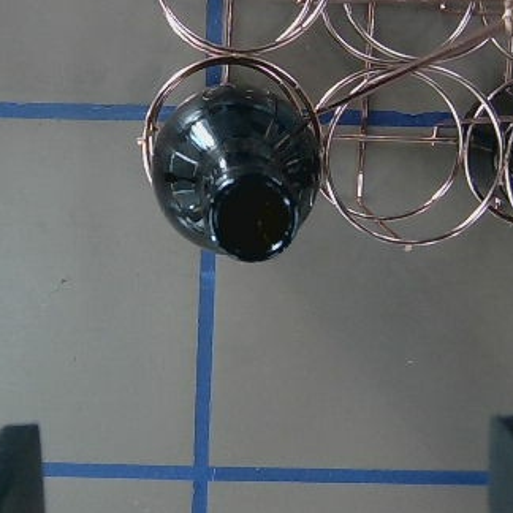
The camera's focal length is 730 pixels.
Relative to the gripper's current aim, how far over and up or down is the bottle seen at [228, 184]?
[1] left 1 centimeter, up 5 centimeters [2] left 1 centimeter, down 5 centimeters

[1] left 1 centimeter, up 5 centimeters

What's the approach-axis offset to the bottle seen at [228, 184] from the fingertips?
[1] 8 centimeters [2] 5 centimeters

[2] 5 centimeters

